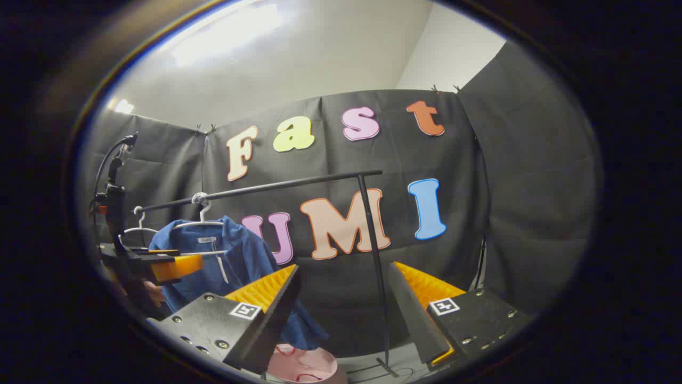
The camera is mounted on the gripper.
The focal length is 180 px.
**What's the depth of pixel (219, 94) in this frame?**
52.8 in

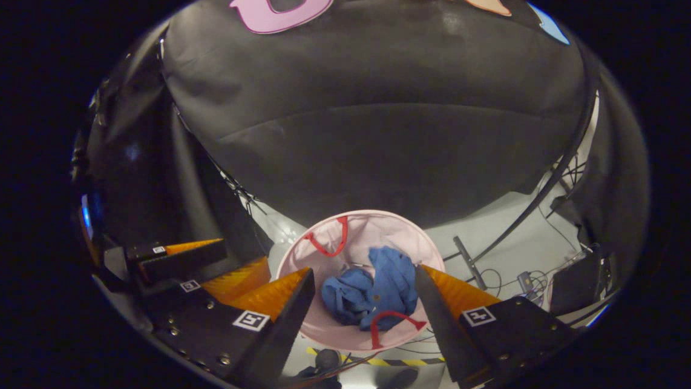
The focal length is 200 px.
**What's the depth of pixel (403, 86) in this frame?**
14.4 in

